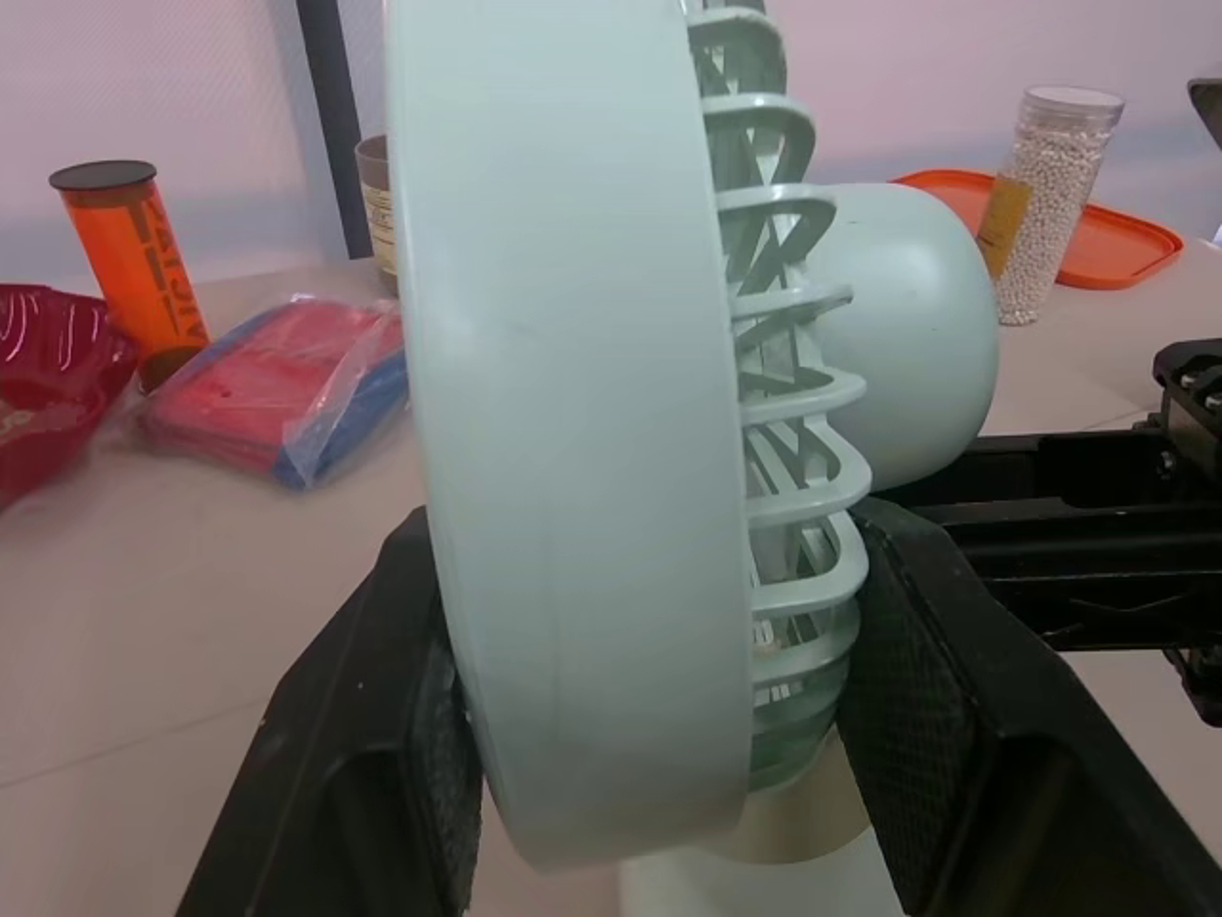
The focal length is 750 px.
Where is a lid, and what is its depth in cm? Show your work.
Location: (107, 172)
Edge pixels: (50, 175), (153, 175)
Size in the image = 153 - 50 = 103 px
Actual size ≈ 5.0 cm
Depth = focal length · actual size / size in the image = 750 · 5.0 / 103 = 36.4 cm
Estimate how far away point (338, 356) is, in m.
0.409
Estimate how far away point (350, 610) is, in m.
0.071
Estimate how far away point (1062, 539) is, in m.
0.107
